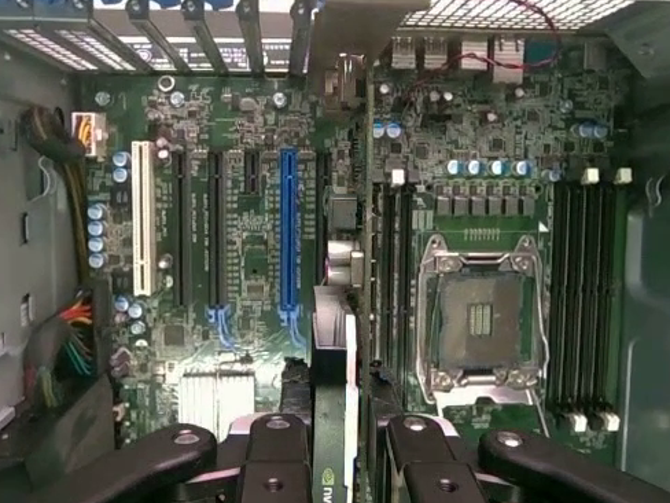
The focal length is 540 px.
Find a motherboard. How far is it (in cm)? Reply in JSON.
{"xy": [227, 183], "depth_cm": 31.2}
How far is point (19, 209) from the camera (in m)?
0.25
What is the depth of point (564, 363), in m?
0.33
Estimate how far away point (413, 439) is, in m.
0.10
